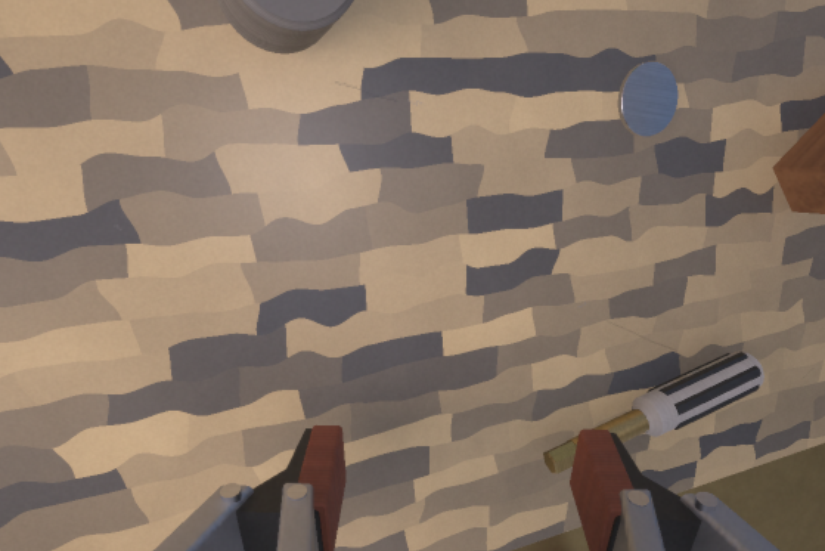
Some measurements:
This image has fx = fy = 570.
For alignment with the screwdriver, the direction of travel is right.
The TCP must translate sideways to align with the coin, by 59 mm right.
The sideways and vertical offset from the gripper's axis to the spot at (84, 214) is 90 mm left and 63 mm up.
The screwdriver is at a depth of 197 mm.
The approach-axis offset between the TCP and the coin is 73 mm.
